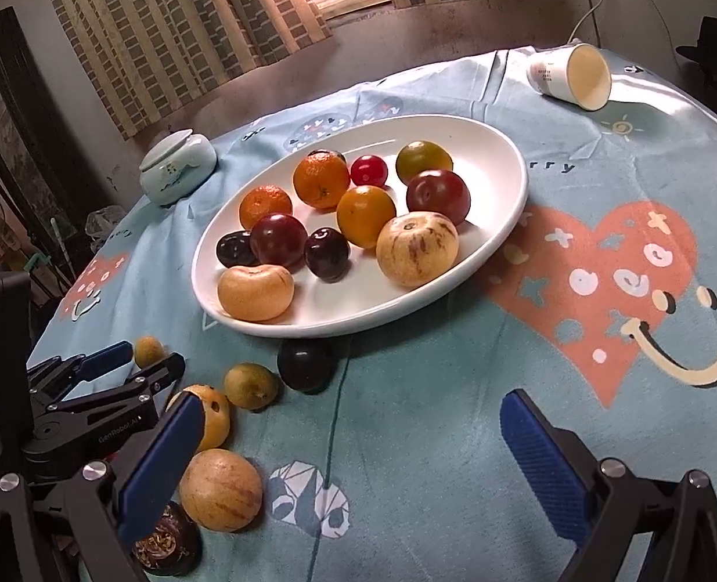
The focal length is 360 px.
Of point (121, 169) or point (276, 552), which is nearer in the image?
point (276, 552)

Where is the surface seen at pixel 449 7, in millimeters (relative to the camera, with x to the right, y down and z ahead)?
(254, -782, 733)

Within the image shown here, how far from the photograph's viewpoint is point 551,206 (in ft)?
0.685

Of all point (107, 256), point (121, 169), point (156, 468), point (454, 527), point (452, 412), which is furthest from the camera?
point (121, 169)

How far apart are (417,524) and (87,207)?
1769 mm

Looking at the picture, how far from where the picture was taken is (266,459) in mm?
164

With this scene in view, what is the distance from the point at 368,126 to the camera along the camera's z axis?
33.1 cm

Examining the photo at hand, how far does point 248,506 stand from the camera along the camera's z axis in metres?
0.133

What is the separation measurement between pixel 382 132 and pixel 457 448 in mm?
290

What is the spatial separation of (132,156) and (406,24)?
1.180m

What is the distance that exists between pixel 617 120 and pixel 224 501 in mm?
411

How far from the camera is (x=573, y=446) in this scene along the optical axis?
0.073 metres

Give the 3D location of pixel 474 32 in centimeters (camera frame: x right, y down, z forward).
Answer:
(32.9, -72.8, 77.5)

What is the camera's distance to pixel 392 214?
21.0cm

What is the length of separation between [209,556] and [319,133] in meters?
0.474

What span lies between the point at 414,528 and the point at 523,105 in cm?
39.8

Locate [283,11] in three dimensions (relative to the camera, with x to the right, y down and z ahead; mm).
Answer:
(-201, -762, 738)

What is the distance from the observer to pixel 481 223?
0.702 feet

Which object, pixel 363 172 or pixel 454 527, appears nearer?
pixel 454 527

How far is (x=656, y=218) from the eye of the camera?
0.539 feet

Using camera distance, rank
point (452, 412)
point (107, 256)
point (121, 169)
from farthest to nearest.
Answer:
point (121, 169) > point (107, 256) > point (452, 412)

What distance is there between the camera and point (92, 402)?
15.0 cm

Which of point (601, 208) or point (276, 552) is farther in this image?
point (601, 208)
